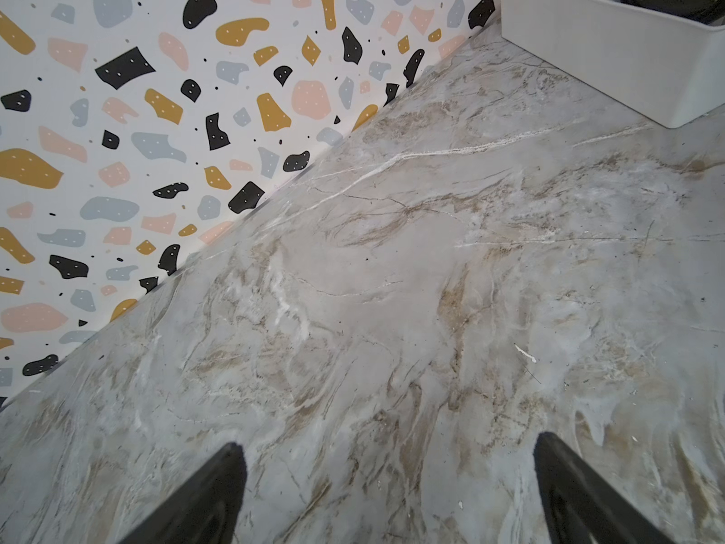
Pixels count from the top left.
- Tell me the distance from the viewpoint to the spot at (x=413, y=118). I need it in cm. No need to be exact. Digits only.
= 45
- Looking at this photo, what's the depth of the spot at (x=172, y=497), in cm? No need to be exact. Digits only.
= 7
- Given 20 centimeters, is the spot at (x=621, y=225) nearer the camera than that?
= No.
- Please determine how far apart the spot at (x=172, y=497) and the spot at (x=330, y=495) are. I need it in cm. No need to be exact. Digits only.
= 19
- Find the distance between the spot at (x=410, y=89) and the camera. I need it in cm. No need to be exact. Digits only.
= 54
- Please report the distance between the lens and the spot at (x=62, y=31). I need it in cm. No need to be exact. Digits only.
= 34
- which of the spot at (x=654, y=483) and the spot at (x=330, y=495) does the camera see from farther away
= spot at (x=330, y=495)
